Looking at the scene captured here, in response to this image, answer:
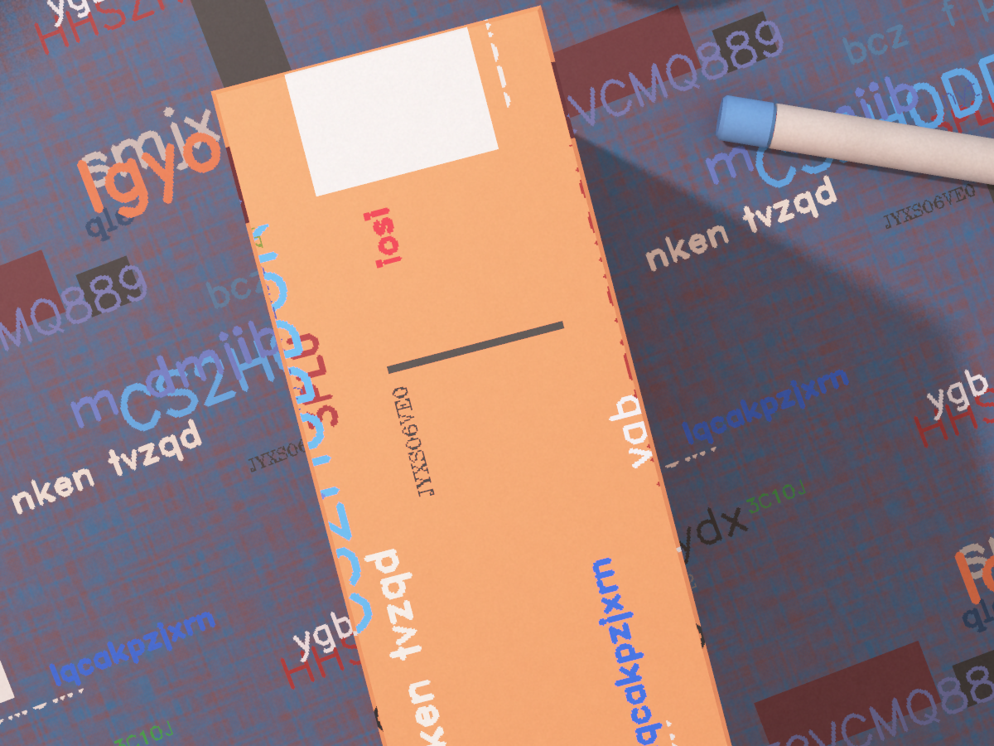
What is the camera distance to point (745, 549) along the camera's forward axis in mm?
622

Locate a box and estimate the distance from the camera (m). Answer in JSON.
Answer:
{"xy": [470, 396], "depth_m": 0.401}

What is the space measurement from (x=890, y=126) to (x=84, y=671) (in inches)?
10.14

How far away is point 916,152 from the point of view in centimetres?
60.7

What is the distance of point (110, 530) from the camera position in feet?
2.040

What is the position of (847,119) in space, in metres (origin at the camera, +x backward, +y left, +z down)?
(-0.608, -0.092, -0.066)

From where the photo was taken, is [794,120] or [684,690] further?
[794,120]

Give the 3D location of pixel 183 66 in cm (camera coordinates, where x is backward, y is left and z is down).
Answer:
(-61.8, 8.3, -8.1)

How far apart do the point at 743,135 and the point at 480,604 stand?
23.9 cm

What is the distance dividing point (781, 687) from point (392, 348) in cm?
25.7

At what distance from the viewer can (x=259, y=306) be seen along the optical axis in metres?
0.620

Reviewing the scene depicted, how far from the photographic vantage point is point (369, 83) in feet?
1.309

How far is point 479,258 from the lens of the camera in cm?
40.0

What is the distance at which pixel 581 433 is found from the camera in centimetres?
40.1

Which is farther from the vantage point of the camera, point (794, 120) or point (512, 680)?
point (794, 120)

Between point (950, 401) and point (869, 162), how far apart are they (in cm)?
6.8

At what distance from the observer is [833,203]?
61.9cm
